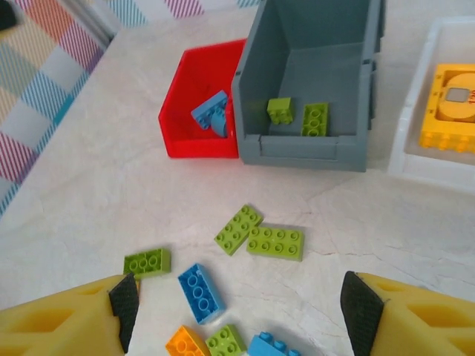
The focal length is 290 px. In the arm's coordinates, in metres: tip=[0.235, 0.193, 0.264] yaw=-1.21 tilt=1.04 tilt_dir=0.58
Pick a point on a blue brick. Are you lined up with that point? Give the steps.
Blue brick: pixel (201, 292)
Spot straight below the gripper: (327, 330)
Gap right in the image ~ -0.141 m
Gap up in the image ~ 0.046 m
Image right, in the arm's axes = (cos(yaw), sin(yaw)) = (cos(-1.21), sin(-1.21)) = (0.353, -0.936)
Image up, in the arm's axes = (-sin(yaw), cos(yaw)) = (0.936, 0.353)
Move = gap right * image right + gap up * image up = -0.141 * (0.353, -0.936) + 0.046 * (0.936, 0.353) = (-0.007, 0.148) m
New position = tip + move = (0.235, 0.193) + (-0.007, 0.148) = (0.228, 0.341) m
Length of the move = sqrt((-0.007)**2 + 0.148**2) = 0.148 m
Lined up (within 0.02 m)? 0.148 >= 0.02, so no
